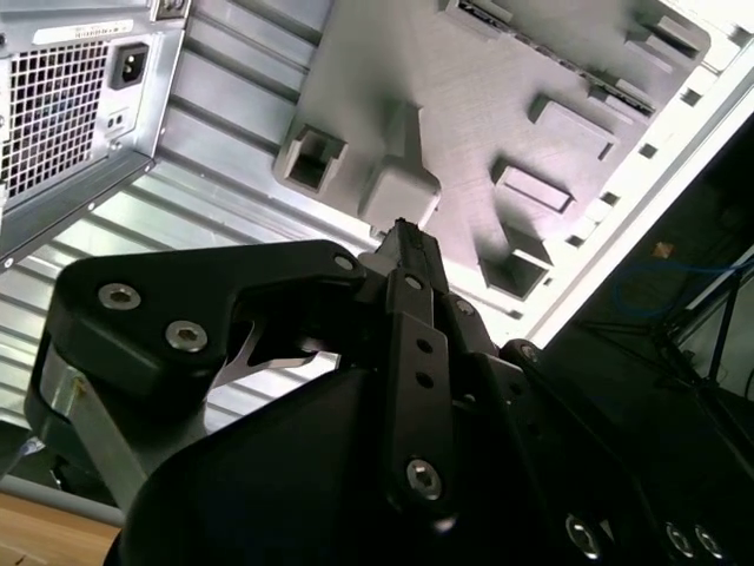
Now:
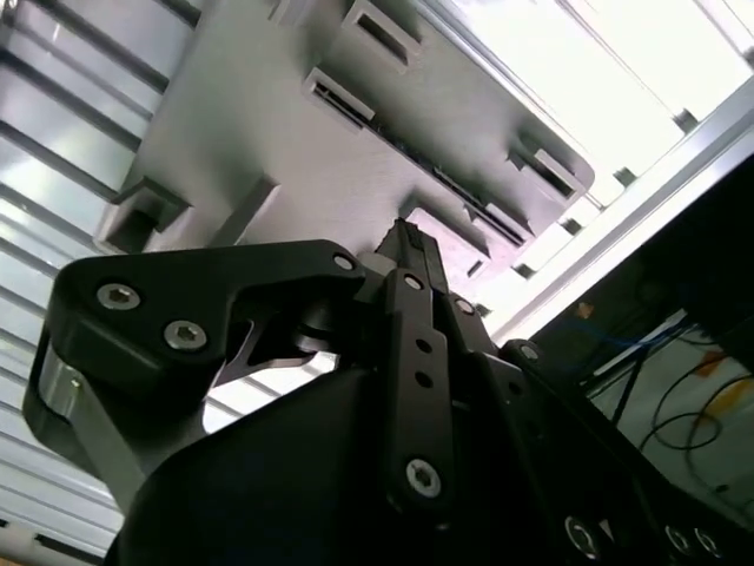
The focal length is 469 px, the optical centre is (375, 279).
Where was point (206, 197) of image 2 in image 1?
[359, 132]
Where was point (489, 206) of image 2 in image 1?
[619, 82]
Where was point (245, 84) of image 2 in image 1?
[389, 20]
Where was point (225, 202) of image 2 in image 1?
[376, 133]
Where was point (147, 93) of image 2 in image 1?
[304, 50]
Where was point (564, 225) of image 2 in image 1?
[683, 97]
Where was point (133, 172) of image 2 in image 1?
[295, 123]
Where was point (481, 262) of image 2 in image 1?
[610, 145]
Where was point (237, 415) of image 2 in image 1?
hidden
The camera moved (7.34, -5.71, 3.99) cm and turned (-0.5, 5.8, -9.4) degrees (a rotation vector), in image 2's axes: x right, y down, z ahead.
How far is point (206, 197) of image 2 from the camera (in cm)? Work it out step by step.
In image 1: (359, 132)
Lens distortion: small
With the camera's turn undone = (359, 132) rotated by (0.5, -5.8, 9.4) degrees = (336, 122)
Parallax in x = 336 - 206 = 130 px
Pixels from centre = 336 - 375 = -39 px
Depth = (focal length * move right - pixels from centre * move ahead) / parallax = (469 * 7.34 - (-39) * 3.99) / 130 = (3442.46 - (-155.61)) / 130 = 3598.07 / 130 = 27.7 cm
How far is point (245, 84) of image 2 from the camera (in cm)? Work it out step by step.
In image 1: (389, 20)
Lens distortion: small
With the camera's turn undone = (389, 20) rotated by (0.5, -5.8, 9.4) degrees = (384, 17)
Parallax in x = 384 - 245 = 139 px
Pixels from centre = 384 - 375 = 9 px
Depth = (focal length * move right - pixels from centre * move ahead) / parallax = (469 * 7.34 - 9 * 3.99) / 139 = (3442.46 - 35.91) / 139 = 3406.55 / 139 = 24.5 cm
